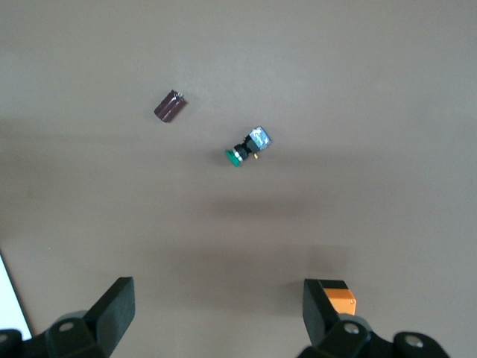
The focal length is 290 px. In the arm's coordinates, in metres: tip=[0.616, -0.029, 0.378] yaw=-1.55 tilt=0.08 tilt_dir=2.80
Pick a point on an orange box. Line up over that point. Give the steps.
Orange box: pixel (337, 295)
Where the gripper would land: (238, 173)
Error right in the picture: about 0.183 m
Error up in the picture: about -0.225 m
Picture right, in the arm's axes = (cos(yaw), sin(yaw)) = (cos(-1.55), sin(-1.55)) = (0.021, -1.000)
Picture up, in the arm's axes = (-sin(yaw), cos(yaw)) = (1.000, 0.021)
Move = error right * picture right + error up * picture up = 0.183 * (0.021, -1.000) + (-0.225) * (1.000, 0.021) = (-0.221, -0.188) m
Goal = tip + move = (0.616, -0.029) + (-0.221, -0.188) = (0.395, -0.217) m
Length of the move = sqrt((-0.221)^2 + (-0.188)^2) = 0.290 m
Lined up before the move (within 0.02 m)? 0.290 >= 0.02, so no
